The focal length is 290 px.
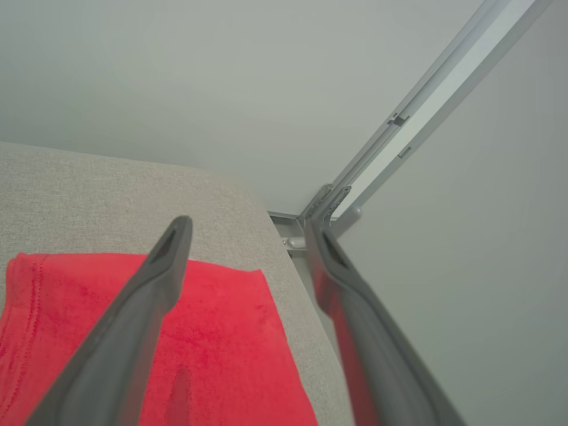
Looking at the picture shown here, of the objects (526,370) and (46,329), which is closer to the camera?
(46,329)

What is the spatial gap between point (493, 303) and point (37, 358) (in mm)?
698

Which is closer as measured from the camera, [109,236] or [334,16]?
[109,236]

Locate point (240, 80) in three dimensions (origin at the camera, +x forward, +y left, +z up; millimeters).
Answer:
(611, 93, 284)

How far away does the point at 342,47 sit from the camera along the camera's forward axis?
64.4 cm

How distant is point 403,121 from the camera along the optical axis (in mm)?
829

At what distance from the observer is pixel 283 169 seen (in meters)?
0.852

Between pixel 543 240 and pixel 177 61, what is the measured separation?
74.1cm

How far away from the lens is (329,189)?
37.66 inches

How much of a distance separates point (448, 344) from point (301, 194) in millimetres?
550

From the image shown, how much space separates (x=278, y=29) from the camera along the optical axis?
566mm

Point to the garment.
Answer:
(223,331)

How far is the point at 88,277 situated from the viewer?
0.615ft

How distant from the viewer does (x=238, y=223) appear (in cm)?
41.0

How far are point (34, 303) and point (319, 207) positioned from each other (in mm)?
841

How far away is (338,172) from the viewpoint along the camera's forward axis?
0.951m

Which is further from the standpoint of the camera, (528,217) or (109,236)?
(528,217)

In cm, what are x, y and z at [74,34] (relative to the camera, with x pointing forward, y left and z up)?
(43.9, 35.1, 30.2)
